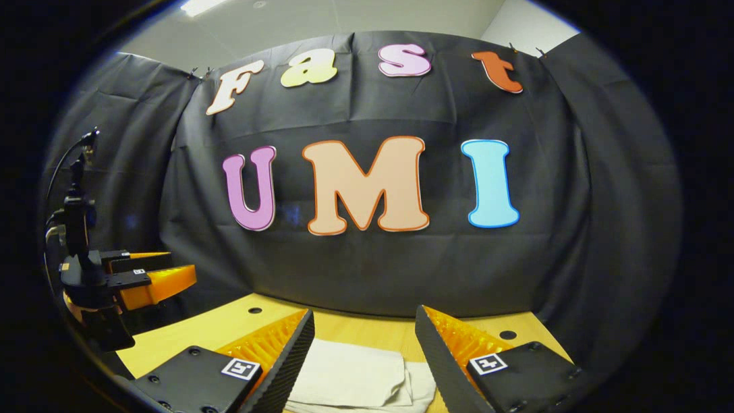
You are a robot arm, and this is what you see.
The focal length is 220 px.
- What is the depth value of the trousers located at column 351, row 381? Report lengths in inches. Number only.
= 11.5
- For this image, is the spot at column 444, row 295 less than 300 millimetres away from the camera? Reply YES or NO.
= NO.
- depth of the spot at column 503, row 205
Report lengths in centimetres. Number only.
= 54.2
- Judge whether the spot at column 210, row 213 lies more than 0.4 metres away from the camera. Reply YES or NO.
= YES.
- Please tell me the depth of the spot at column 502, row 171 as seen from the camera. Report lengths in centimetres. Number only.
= 54.7
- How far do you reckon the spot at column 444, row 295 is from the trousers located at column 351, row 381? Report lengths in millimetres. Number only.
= 403
